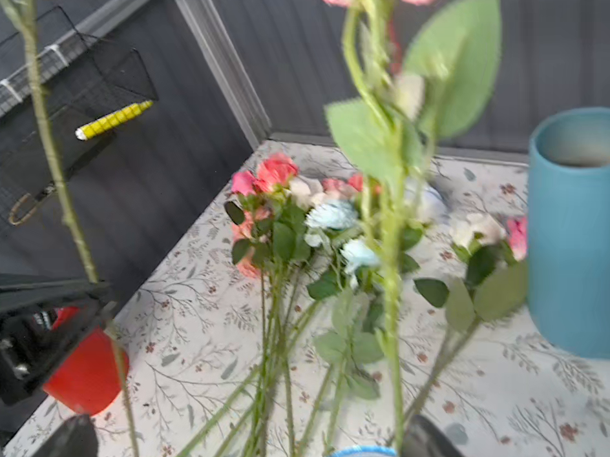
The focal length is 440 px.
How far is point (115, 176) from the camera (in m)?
0.80
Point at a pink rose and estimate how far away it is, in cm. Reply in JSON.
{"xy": [241, 182], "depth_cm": 70.4}
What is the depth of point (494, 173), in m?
0.61
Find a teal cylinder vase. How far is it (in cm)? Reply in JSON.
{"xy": [590, 147], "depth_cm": 33.5}
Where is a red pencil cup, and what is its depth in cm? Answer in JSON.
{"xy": [83, 384], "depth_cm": 60.7}
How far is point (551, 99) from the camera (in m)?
0.56
